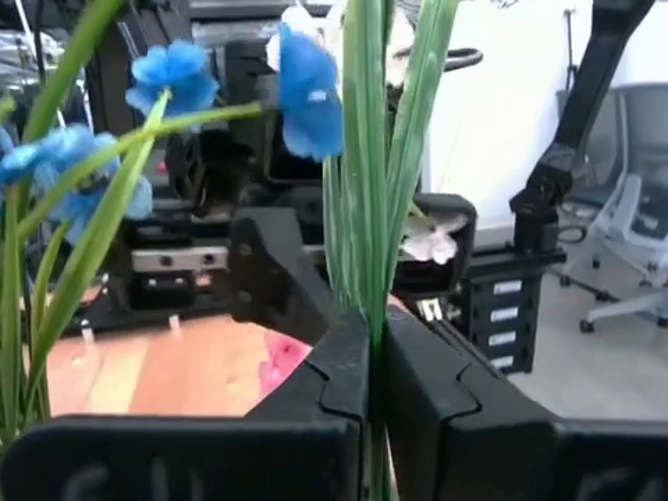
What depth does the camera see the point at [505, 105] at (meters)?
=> 2.80 metres.
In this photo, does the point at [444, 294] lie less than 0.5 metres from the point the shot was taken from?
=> Yes.
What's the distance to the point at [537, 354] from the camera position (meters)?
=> 1.93 metres.
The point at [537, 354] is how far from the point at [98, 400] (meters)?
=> 1.87 metres.
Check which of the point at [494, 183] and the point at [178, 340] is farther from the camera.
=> The point at [494, 183].
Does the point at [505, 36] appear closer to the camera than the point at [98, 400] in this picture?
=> No.
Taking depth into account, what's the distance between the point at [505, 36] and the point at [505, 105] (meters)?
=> 0.39 metres.
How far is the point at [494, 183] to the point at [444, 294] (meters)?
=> 2.83 metres.
